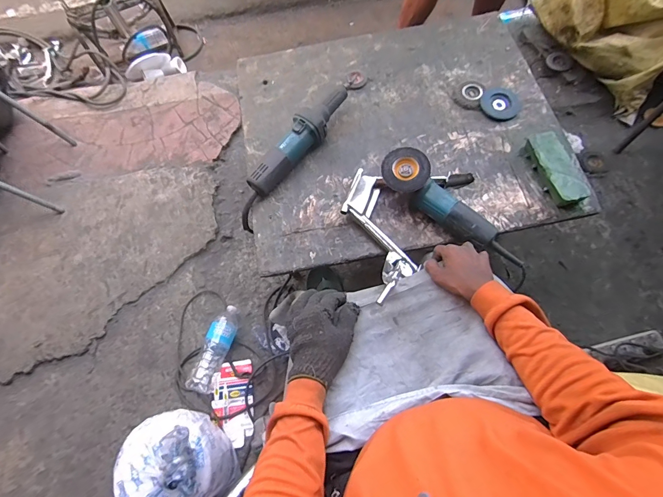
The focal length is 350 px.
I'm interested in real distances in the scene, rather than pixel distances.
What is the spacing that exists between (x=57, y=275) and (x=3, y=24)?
1.63 meters

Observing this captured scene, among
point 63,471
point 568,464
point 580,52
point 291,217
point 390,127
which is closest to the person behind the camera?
point 568,464

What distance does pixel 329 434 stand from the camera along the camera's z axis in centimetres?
50.5

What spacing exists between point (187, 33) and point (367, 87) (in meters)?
1.36

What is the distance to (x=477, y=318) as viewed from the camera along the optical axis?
1.918 feet

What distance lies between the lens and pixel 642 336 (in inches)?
39.02

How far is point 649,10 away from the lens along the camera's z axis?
112.6cm

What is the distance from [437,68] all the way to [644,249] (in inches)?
35.20

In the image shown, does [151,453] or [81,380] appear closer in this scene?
[151,453]

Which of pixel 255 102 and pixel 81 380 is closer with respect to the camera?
pixel 255 102

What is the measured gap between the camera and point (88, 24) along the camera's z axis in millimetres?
1547

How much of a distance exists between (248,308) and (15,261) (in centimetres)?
85.0

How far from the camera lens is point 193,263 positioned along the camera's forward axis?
1216 mm

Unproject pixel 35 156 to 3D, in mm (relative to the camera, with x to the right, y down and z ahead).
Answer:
(-1170, -365, 1401)

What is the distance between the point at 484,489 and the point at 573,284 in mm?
1037

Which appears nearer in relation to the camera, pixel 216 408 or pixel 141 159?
pixel 216 408

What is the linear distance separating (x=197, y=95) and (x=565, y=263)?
4.959 feet

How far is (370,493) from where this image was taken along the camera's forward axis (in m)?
0.33

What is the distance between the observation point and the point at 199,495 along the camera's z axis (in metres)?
0.79

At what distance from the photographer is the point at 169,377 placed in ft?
3.57

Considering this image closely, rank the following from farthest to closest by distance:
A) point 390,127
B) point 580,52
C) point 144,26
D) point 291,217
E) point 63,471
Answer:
point 144,26, point 580,52, point 63,471, point 390,127, point 291,217

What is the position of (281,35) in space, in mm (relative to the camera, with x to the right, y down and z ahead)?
(-252, -1071, 1786)

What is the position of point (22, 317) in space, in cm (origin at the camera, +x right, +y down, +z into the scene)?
(-100.9, 22.7, 115.9)
